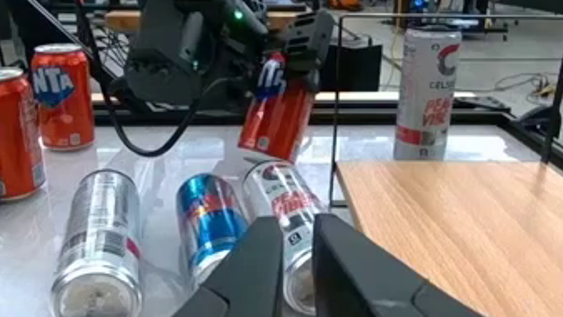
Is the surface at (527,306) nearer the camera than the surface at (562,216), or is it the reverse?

The surface at (527,306)

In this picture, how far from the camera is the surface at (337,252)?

8.6 cm

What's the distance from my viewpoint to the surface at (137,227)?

39.0 cm

